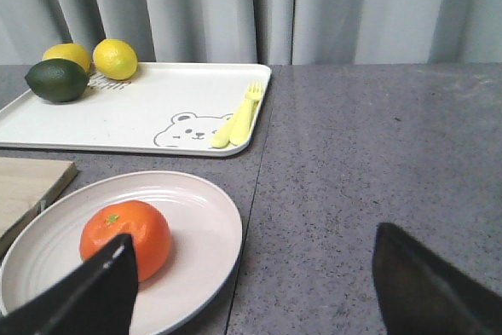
The remaining forward travel before the fingers are even with the plate @ (x=201, y=214) is 26.1 centimetres.
Centering the tool tip on the plate @ (x=201, y=214) calls for a sideways translation of 5.3 centimetres left.
